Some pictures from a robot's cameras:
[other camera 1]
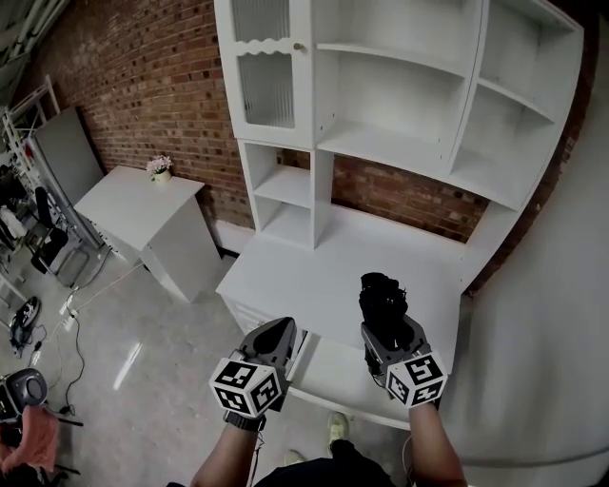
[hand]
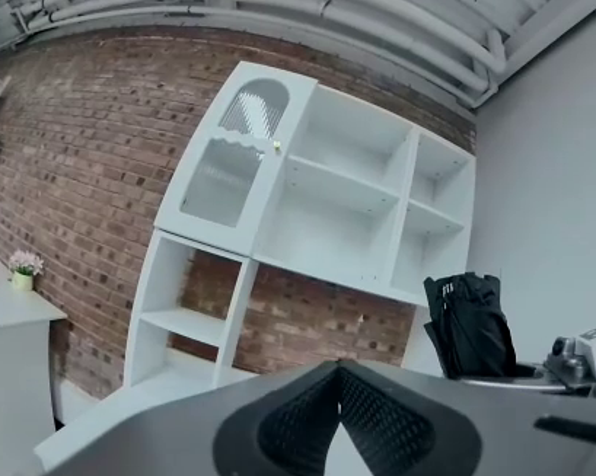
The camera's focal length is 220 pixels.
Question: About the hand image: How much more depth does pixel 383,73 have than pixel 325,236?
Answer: 25.8 cm

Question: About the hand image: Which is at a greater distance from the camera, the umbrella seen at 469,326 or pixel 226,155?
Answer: pixel 226,155

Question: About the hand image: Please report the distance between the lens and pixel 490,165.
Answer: 94.3 cm

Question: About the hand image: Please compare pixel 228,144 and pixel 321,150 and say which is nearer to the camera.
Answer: pixel 228,144

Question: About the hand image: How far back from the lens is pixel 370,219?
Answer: 87.3 cm

